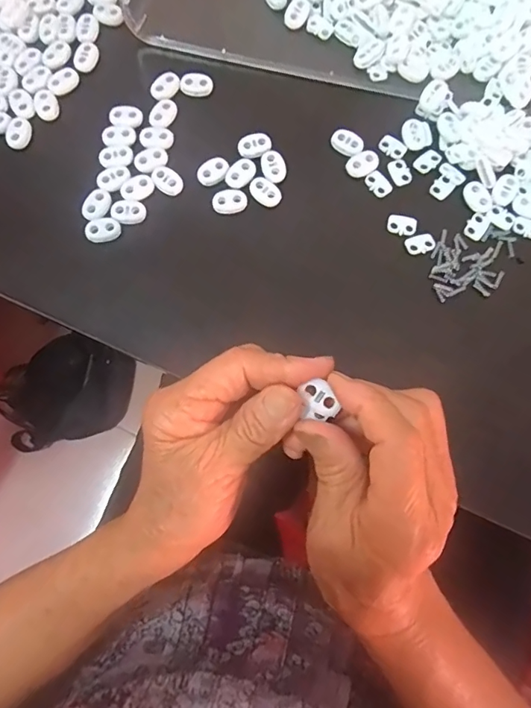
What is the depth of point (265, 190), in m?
0.31
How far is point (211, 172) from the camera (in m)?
0.31
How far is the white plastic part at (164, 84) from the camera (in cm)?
33.0
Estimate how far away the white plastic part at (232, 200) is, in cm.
31.2
